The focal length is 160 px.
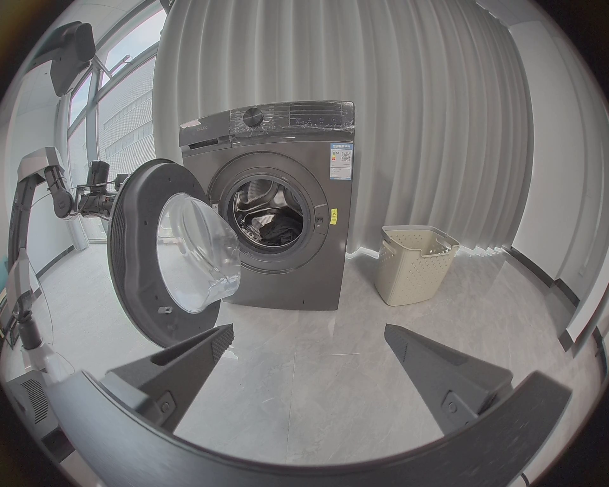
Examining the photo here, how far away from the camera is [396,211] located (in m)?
1.040

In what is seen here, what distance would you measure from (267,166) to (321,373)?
724 millimetres

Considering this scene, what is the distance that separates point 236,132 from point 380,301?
37.53 inches

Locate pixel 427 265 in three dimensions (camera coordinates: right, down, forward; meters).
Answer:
(0.543, 0.099, 0.625)

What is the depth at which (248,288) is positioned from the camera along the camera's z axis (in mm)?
707

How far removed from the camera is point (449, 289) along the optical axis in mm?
794

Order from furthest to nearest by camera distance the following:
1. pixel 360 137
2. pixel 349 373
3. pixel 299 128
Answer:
pixel 360 137, pixel 349 373, pixel 299 128

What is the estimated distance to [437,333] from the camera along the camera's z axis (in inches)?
22.20

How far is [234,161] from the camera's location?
46.4cm

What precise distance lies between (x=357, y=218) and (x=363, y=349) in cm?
80.0

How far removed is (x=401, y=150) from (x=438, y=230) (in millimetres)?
530

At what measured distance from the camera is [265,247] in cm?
67.1

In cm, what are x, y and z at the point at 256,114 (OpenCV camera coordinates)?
(-13.8, -36.2, 38.3)

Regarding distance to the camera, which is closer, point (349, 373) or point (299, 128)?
point (299, 128)

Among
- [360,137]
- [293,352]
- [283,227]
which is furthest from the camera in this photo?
[360,137]

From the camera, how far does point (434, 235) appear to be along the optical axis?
0.783m

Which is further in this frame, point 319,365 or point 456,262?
point 456,262

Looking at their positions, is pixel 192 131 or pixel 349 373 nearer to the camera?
pixel 192 131

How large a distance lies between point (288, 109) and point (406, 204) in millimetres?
983

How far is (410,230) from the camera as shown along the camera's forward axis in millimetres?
808

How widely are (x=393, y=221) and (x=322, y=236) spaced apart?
2.519 ft

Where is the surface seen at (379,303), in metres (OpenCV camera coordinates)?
(0.381, 0.311, 0.776)

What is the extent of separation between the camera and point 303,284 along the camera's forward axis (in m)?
0.667
